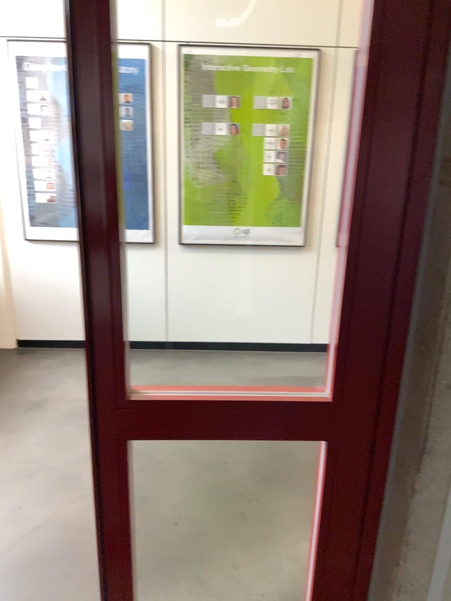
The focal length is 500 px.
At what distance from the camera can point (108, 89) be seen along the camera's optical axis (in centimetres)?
81

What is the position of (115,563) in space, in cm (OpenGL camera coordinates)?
(-24, -59, -110)

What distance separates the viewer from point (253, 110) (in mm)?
3332

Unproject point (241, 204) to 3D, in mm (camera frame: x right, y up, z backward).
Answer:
(122, 629, -3520)

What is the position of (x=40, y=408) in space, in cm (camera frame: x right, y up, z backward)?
(-110, -68, -299)

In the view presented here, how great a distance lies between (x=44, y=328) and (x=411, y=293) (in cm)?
332

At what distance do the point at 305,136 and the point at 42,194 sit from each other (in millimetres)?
1852

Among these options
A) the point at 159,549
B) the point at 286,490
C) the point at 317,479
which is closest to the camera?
the point at 317,479

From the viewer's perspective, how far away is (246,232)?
3598mm

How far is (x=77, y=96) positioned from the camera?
2.80 feet

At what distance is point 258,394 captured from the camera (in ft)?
3.25

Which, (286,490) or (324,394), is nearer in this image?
(324,394)

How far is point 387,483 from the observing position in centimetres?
105

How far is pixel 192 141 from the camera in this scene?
3377mm

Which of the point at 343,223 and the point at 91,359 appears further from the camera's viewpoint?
the point at 91,359

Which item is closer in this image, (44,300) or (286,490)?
(286,490)

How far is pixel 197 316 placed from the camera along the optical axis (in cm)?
378

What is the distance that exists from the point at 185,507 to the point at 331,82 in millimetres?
2714

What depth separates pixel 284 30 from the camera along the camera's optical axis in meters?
3.22

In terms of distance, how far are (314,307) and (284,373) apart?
0.56 meters

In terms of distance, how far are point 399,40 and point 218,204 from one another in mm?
2759

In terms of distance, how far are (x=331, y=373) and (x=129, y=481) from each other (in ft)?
5.24

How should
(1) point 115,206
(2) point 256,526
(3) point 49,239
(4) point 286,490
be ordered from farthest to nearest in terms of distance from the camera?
(3) point 49,239 → (4) point 286,490 → (2) point 256,526 → (1) point 115,206
